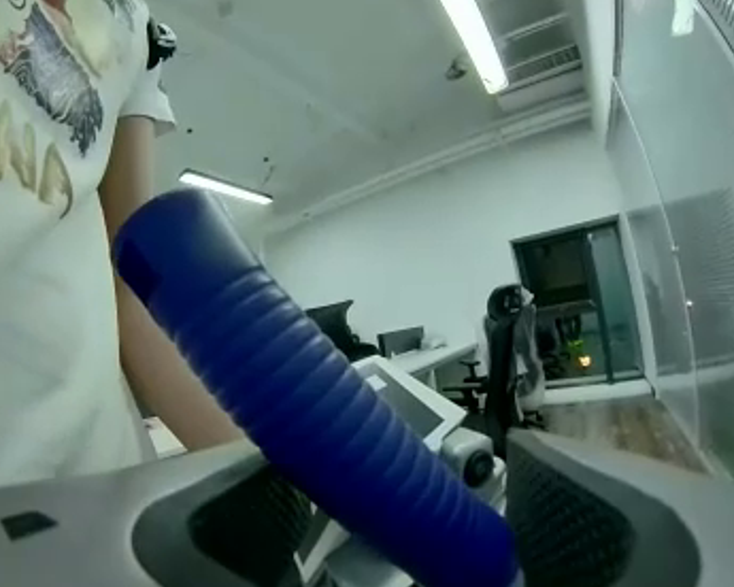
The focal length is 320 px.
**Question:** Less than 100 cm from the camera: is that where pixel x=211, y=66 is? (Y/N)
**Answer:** N

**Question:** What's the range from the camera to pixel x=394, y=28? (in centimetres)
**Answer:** 246.9

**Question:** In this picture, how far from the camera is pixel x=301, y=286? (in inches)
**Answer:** 204.8

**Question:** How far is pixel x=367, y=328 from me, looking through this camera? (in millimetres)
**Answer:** 4516

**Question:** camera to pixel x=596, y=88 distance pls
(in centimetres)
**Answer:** 210.7

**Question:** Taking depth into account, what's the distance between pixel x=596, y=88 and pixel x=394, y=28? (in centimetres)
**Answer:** 196.5

